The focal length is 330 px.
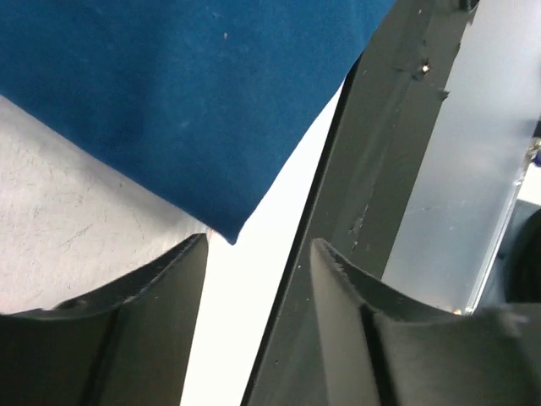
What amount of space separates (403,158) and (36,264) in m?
0.27

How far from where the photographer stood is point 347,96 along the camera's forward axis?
0.22 m

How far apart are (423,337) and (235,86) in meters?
0.14

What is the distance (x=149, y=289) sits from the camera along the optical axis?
8.6 centimetres

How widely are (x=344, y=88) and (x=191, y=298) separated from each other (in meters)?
0.17

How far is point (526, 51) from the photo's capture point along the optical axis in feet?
1.41

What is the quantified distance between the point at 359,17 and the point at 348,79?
3.7cm

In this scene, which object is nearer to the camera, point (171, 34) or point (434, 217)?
point (171, 34)

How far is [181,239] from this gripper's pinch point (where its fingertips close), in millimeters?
43

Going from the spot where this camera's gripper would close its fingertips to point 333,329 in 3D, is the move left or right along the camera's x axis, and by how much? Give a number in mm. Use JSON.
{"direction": "right", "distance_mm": 24}

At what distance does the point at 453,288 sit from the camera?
1.638ft

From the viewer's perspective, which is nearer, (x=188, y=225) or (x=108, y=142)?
(x=108, y=142)

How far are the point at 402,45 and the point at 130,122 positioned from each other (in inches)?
8.28

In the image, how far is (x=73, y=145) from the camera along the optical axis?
124 millimetres

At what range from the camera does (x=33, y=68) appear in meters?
0.11

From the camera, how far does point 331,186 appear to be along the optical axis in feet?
0.77

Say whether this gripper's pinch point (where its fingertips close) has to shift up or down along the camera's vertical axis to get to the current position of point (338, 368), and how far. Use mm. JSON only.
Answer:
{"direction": "down", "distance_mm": 27}

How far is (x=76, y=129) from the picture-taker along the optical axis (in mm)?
122

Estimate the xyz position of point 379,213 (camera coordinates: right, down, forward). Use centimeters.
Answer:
(9.5, 0.6, 28.7)

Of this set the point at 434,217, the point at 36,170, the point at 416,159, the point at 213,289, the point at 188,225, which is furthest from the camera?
the point at 434,217

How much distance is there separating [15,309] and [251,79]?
0.14 meters

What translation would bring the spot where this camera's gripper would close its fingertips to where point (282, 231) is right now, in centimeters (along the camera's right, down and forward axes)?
(1.4, -0.1, 6.5)

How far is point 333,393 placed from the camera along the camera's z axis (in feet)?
0.32

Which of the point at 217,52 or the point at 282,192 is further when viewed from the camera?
the point at 282,192

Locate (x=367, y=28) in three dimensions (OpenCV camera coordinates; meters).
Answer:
(0.064, -0.116, 0.214)

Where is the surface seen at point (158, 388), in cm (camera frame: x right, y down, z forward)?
(-3.0, 5.0, 9.1)

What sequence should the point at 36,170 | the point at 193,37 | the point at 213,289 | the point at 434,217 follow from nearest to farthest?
the point at 36,170
the point at 193,37
the point at 213,289
the point at 434,217
